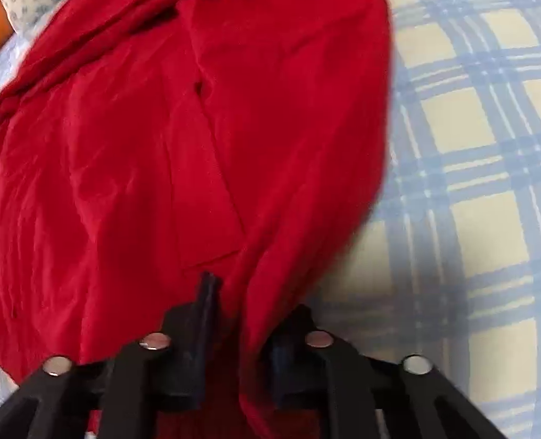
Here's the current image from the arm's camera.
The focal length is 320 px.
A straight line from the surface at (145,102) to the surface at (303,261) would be 0.148m long.
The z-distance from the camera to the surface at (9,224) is 0.212m.
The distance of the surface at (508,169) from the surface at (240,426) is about 0.149m.
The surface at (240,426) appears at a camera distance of 0.112m.
